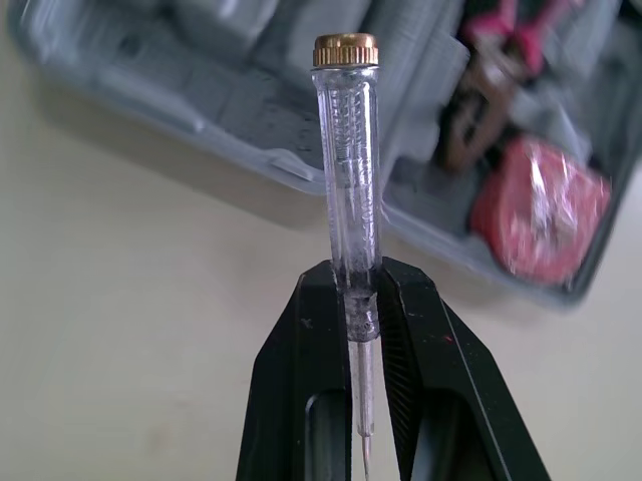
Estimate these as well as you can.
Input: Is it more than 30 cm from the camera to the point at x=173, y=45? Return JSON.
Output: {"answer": false}
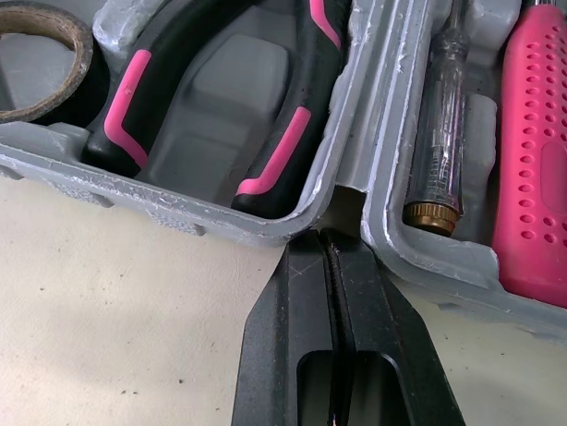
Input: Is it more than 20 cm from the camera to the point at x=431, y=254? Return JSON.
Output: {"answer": false}
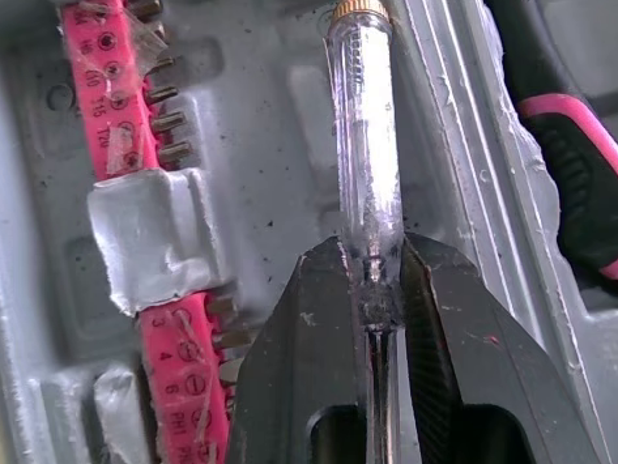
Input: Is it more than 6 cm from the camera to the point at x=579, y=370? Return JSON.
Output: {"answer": true}
